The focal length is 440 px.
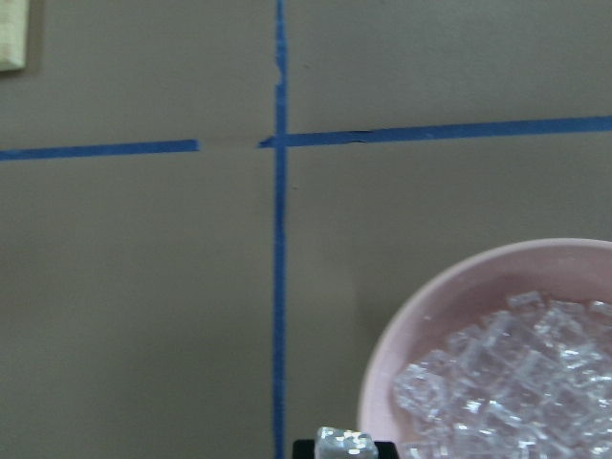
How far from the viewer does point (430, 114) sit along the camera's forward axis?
1.062 feet

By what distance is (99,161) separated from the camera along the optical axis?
39.5cm

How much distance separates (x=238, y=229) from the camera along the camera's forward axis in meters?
0.36

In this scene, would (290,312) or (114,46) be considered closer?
(290,312)

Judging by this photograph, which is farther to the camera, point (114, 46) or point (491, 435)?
point (114, 46)

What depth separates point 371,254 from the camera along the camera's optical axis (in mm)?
330

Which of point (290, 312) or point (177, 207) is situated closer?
point (290, 312)

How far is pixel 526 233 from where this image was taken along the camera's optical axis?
30.4 centimetres

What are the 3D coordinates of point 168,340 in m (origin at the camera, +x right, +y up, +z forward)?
(-0.115, -0.094, 0.369)

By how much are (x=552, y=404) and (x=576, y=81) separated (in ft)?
0.69

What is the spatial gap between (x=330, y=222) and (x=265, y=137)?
87mm

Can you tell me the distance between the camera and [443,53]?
323mm

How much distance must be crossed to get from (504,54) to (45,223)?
0.41 m

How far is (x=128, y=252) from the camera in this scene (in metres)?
0.38

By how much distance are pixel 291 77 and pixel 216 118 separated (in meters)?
0.07

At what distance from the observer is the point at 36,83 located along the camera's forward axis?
1.366 ft

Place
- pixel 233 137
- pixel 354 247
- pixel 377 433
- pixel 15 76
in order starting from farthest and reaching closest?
pixel 15 76, pixel 233 137, pixel 354 247, pixel 377 433

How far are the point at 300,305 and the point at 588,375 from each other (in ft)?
0.62

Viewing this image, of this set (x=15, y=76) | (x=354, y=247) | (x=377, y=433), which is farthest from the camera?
(x=15, y=76)

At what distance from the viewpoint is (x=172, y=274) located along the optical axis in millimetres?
371

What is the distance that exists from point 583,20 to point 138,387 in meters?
0.44

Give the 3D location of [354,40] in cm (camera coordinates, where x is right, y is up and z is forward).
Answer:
(3.6, 14.4, 34.0)

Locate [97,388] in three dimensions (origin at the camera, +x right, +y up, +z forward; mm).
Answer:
(-183, -140, 384)
